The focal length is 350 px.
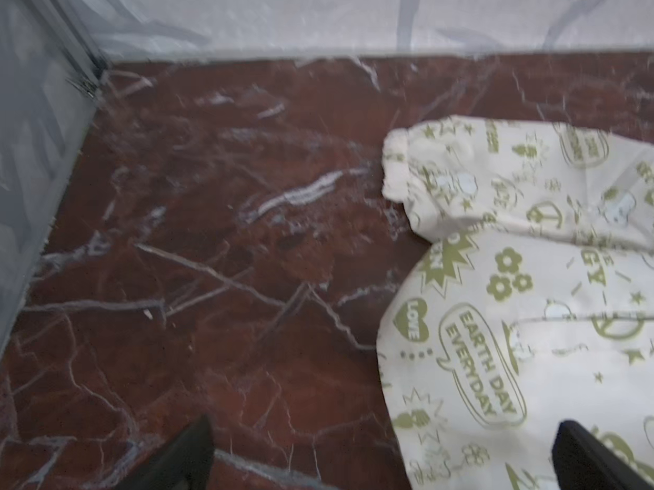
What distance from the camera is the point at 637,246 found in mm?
251

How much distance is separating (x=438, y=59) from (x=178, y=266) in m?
0.360

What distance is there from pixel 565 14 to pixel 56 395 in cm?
63.7

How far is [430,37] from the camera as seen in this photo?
1.461 ft

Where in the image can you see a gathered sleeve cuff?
(398,165)

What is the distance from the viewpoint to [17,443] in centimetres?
27.2

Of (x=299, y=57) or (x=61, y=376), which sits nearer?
(x=61, y=376)

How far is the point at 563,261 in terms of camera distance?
0.210 metres

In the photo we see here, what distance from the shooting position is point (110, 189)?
0.364m

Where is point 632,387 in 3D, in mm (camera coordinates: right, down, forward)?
(190, 83, 194)

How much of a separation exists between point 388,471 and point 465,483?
7.5 cm

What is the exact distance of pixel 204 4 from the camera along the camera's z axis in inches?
16.83

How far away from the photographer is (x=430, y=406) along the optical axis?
0.707 feet

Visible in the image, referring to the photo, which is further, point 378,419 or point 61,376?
point 61,376

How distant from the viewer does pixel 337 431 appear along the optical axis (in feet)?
0.824

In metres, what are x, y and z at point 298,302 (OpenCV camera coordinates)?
(-0.020, 0.043, 0.297)

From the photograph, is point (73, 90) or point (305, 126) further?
point (73, 90)
